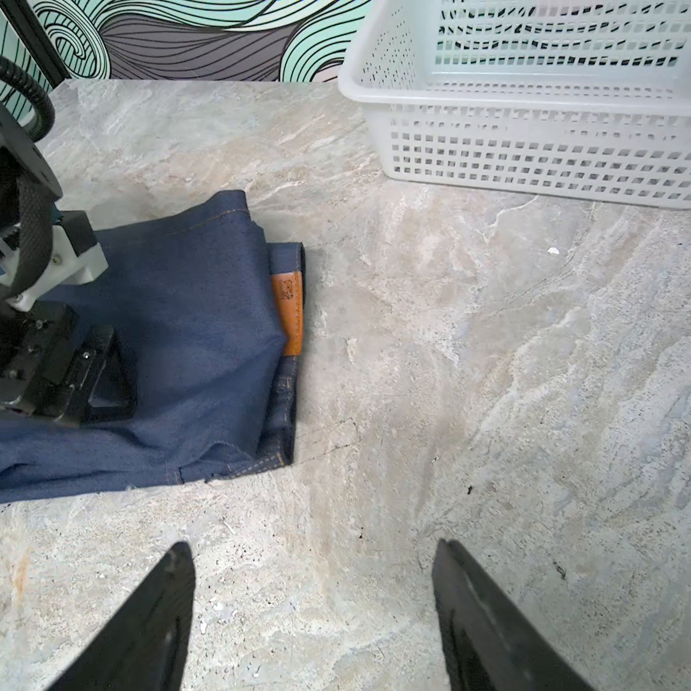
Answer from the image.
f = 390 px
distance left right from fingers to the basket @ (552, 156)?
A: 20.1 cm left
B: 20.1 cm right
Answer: B
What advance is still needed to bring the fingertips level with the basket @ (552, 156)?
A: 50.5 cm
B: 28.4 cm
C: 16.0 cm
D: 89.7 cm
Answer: B
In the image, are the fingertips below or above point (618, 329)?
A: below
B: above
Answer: A
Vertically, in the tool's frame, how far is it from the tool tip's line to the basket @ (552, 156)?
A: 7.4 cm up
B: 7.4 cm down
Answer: A
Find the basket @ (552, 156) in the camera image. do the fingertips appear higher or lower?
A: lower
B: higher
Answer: A
